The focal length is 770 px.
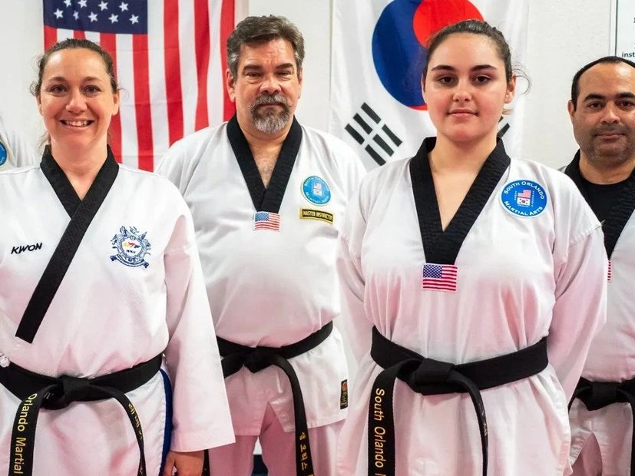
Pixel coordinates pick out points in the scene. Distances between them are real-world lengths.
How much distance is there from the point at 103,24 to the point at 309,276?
2004 mm

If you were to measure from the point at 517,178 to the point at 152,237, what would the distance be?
2.98 feet

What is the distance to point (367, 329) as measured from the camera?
2074 mm

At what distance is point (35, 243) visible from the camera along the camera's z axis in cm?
183

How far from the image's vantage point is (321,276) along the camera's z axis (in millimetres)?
2416

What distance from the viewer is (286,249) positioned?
2.39 meters

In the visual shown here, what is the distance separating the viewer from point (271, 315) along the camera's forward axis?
235 cm

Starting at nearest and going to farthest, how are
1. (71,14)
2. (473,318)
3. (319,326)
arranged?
(473,318)
(319,326)
(71,14)

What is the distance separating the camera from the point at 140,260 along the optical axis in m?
1.88

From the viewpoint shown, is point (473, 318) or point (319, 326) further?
point (319, 326)

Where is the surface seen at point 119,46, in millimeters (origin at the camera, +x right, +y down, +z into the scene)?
(-964, -934, 3684)

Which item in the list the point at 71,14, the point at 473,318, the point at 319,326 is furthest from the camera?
the point at 71,14

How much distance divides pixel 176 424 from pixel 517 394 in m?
0.87

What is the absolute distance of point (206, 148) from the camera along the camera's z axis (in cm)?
254

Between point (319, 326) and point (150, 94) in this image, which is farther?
point (150, 94)

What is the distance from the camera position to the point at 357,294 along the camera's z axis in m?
2.06

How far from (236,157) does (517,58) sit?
1.79m

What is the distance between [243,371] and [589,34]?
2442 mm

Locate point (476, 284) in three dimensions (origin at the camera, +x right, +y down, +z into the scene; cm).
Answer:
(36, 11, 178)

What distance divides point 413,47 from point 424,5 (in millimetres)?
199

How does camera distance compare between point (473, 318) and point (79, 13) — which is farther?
point (79, 13)

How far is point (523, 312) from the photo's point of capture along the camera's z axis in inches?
70.8

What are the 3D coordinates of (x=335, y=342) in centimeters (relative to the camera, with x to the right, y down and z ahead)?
(6, 34, 252)
